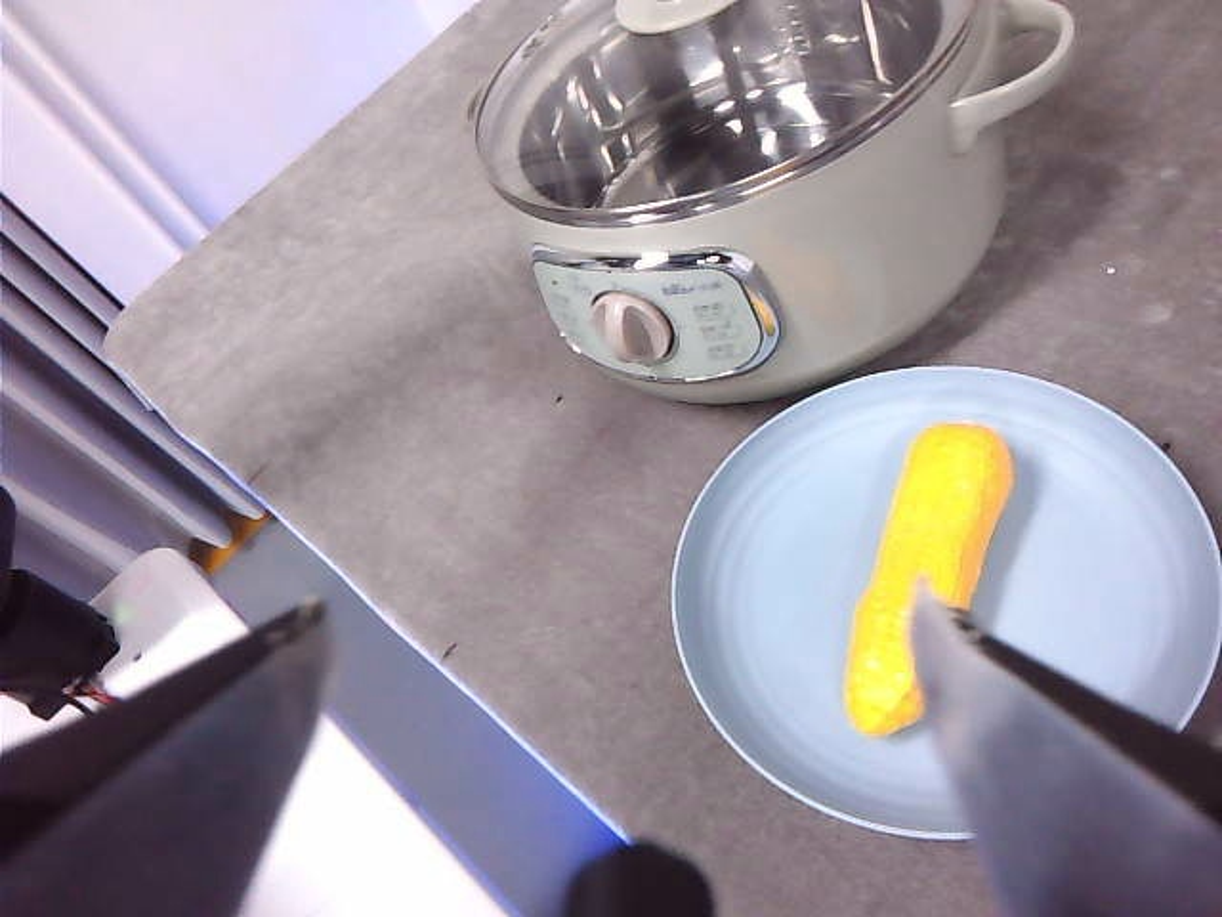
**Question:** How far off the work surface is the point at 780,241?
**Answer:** 10.8 cm.

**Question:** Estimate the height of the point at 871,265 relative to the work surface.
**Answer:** 7.7 cm.

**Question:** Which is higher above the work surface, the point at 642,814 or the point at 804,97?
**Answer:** The point at 804,97.

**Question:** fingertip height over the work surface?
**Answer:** 22.1 cm.

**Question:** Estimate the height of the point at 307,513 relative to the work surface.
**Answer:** 0.0 cm.

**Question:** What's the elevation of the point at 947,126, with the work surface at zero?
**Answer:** 11.3 cm.

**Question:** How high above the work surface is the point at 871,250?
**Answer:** 8.3 cm.

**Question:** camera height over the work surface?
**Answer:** 33.4 cm.

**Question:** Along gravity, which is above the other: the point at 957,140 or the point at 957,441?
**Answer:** The point at 957,140.

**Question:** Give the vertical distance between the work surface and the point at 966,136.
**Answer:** 10.5 cm.

